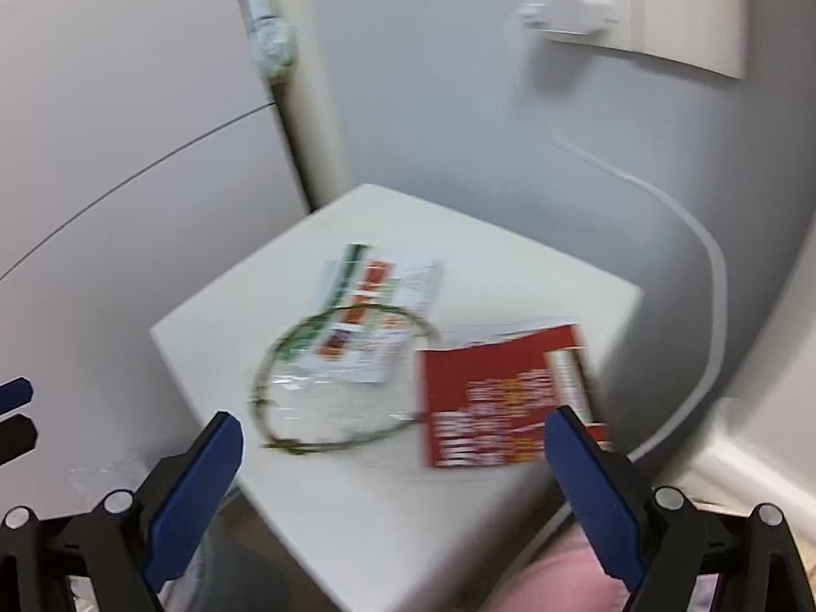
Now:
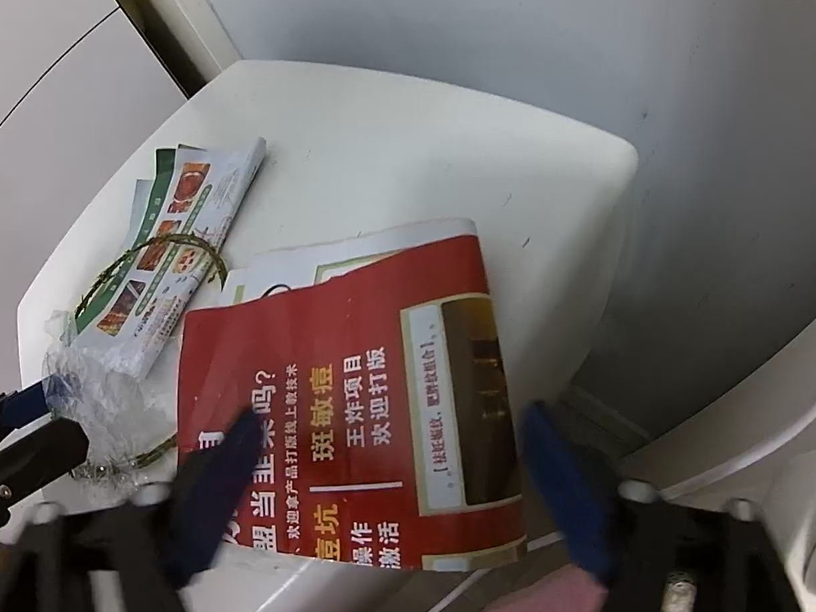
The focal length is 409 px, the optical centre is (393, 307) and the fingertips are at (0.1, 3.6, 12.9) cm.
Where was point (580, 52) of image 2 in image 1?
[618, 236]
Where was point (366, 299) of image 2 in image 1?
[530, 349]
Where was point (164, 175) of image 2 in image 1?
[349, 262]
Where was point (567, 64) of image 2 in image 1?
[609, 242]
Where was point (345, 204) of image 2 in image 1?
[500, 305]
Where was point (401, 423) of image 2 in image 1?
[555, 396]
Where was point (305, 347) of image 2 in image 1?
[500, 370]
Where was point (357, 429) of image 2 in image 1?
[535, 401]
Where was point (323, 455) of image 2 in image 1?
[519, 415]
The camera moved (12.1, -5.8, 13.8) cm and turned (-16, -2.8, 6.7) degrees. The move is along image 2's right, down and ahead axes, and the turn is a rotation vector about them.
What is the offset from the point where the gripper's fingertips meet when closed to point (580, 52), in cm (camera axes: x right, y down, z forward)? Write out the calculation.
Match in image 1: (618, 236)
Lens distortion: too large to triangulate
Depth by eye: about 16.4 cm
Right of the camera: about 9.7 cm
Down from the camera: about -13.1 cm
From the fingertips = (right, down, depth) - fingertips = (9.7, -13.1, 16.4) - (0.1, 3.6, 12.9) = (9.6, -16.7, 3.5) cm
Between the fingers? no
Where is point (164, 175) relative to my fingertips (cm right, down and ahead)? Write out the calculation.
Match in image 1: (349, 262)
Lens distortion: too large to triangulate
Depth by eye: about 23.1 cm
Right of the camera: about -15.2 cm
Down from the camera: about -8.8 cm
From the fingertips = (right, down, depth) - fingertips = (-15.2, -8.8, 23.1) - (0.1, 3.6, 12.9) = (-15.3, -12.4, 10.2) cm
Between the fingers? no
